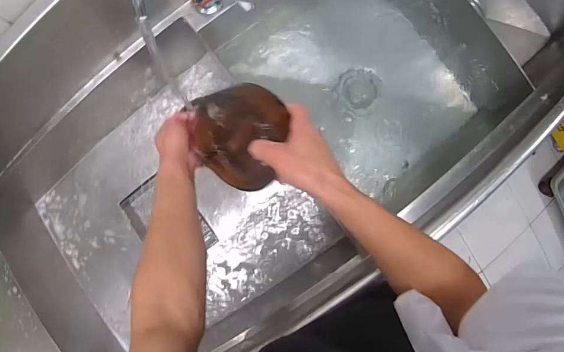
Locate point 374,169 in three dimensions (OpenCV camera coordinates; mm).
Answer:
(174, -12, 677)

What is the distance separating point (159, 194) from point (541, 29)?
1175mm

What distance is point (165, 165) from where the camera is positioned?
503 millimetres

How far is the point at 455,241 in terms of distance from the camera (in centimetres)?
135.4

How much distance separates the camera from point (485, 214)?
4.357 feet

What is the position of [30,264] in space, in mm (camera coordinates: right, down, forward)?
(-638, 232, 758)

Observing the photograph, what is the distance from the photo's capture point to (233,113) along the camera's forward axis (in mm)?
481

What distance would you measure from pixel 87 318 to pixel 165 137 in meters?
0.550

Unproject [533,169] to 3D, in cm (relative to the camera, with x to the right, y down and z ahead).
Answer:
(110.3, -2.4, 132.9)

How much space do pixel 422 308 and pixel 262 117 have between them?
293mm

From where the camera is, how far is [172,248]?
40.6 cm

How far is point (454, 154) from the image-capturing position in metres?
0.683

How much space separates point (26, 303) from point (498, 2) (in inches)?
58.19

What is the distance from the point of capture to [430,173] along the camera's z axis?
671mm

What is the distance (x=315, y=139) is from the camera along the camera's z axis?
17.45 inches

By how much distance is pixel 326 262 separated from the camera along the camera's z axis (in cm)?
74.8
